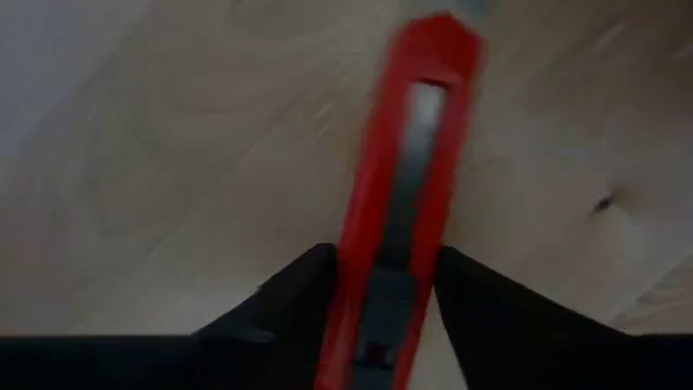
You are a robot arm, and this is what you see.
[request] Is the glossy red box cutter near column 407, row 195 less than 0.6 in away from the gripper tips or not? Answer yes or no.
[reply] No.
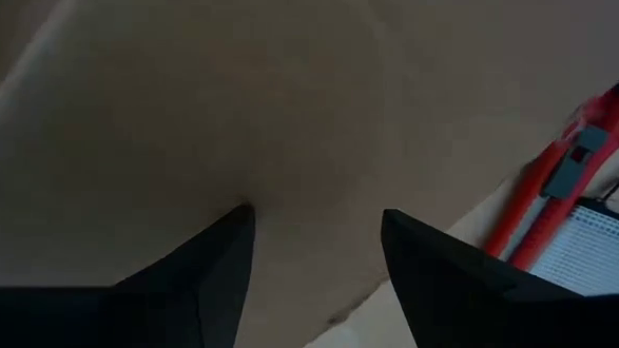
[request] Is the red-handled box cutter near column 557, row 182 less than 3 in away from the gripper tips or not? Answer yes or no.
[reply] No.
